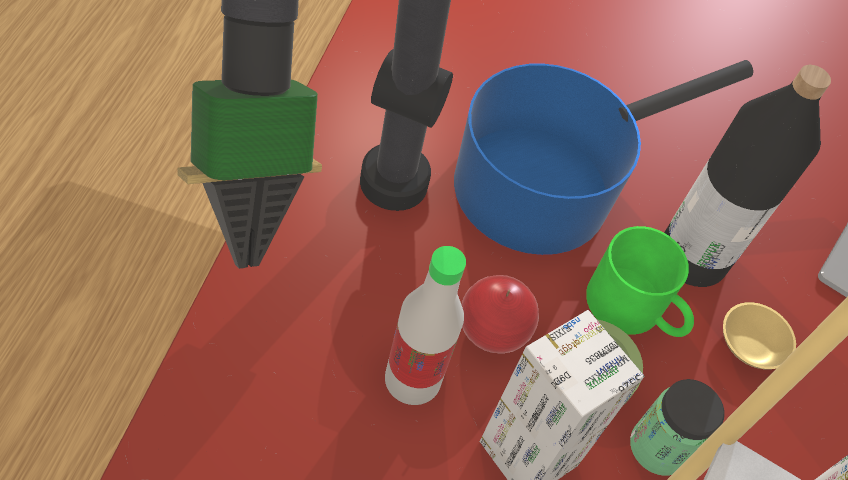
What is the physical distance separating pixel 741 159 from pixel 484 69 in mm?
425

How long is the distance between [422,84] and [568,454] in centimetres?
39.1

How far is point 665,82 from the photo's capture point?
1326mm

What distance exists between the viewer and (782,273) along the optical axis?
1.168m

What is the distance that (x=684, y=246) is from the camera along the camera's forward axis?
110.0cm

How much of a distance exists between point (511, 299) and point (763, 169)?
28.3cm

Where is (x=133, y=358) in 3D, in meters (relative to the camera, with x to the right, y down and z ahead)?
(-0.605, 0.247, 2.007)

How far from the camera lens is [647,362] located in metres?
1.070

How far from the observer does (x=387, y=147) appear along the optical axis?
1074 mm

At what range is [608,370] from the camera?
815 millimetres

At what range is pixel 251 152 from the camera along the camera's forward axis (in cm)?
62.3

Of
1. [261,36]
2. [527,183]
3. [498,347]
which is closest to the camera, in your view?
[261,36]

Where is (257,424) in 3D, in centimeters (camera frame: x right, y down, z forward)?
(-16.7, 18.5, 96.4)

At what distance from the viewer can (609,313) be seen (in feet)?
3.506

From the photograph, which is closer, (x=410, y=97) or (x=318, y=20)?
(x=410, y=97)

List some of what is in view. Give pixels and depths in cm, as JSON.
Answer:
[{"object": "bottle", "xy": [749, 176], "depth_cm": 97.6}, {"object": "bowl", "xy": [758, 335], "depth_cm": 110.7}]

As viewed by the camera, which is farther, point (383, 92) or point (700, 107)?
point (700, 107)

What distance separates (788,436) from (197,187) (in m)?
1.578
